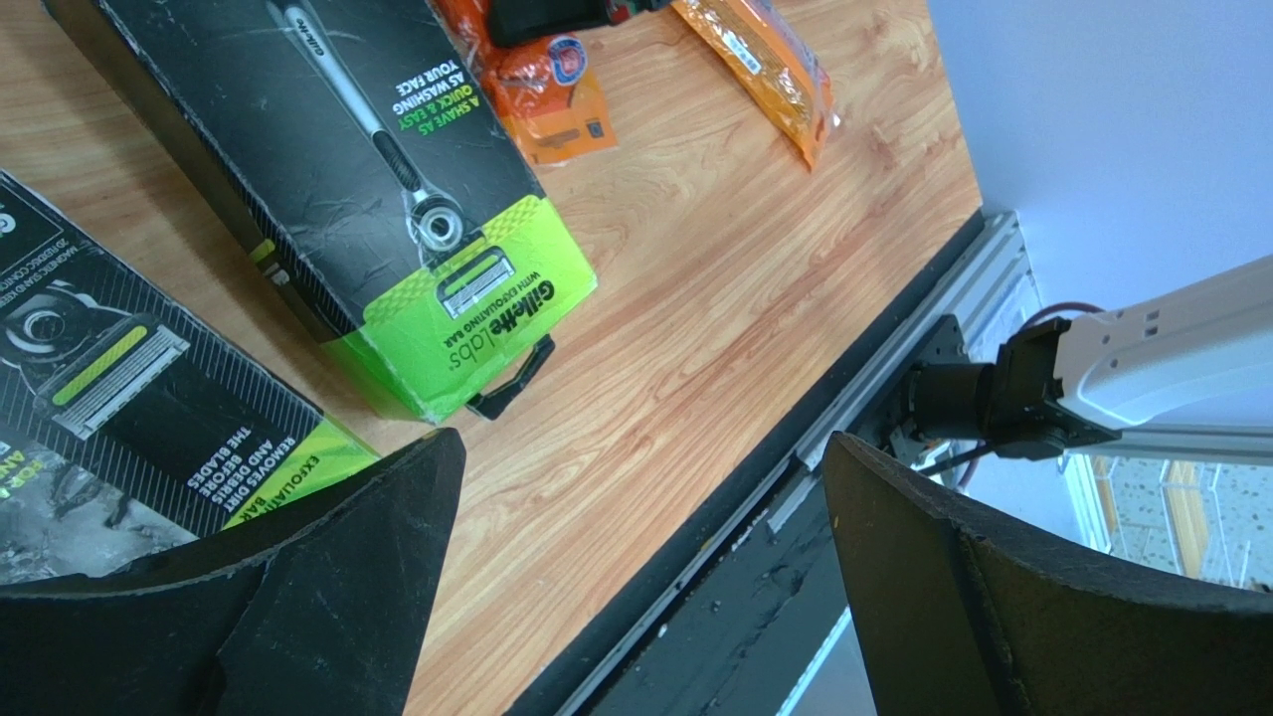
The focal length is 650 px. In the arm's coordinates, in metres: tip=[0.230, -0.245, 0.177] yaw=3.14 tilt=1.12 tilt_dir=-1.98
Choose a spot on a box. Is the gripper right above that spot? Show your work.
Box: pixel (311, 105)
Spot straight below the gripper: (401, 434)
Error right in the picture ≈ -0.054 m
Error up in the picture ≈ 0.110 m
Picture right, in the arm's axes = (cos(yaw), sin(yaw)) = (cos(3.14), sin(3.14)) = (-1.000, 0.002)
Picture up, in the arm's axes = (-sin(yaw), cos(yaw)) = (-0.002, -1.000)
Move = error right × picture right + error up × picture up = -0.054 × (-1.000, 0.002) + 0.110 × (-0.002, -1.000) = (0.054, -0.110) m
New position = tip + move = (0.230, -0.245) + (0.054, -0.110) = (0.284, -0.355) m
Length of the move = √(0.054² + (-0.110)²) = 0.123 m
Lined up (within 0.02 m)? 0.123 ≥ 0.02, so no
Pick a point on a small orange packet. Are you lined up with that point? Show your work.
Small orange packet: pixel (771, 61)
Spot straight below the gripper: (401, 434)
Error right in the picture ≈ 0.216 m
Error up in the picture ≈ 0.241 m
Picture right, in the arm's axes = (cos(yaw), sin(yaw)) = (cos(3.14), sin(3.14)) = (-1.000, 0.002)
Picture up, in the arm's axes = (-sin(yaw), cos(yaw)) = (-0.002, -1.000)
Move = error right × picture right + error up × picture up = 0.216 × (-1.000, 0.002) + 0.241 × (-0.002, -1.000) = (-0.216, -0.241) m
New position = tip + move = (0.230, -0.245) + (-0.216, -0.241) = (0.014, -0.486) m
Length of the move = √((-0.216)² + (-0.241)²) = 0.324 m
Lined up (within 0.02 m)? 0.324 ≥ 0.02, so no
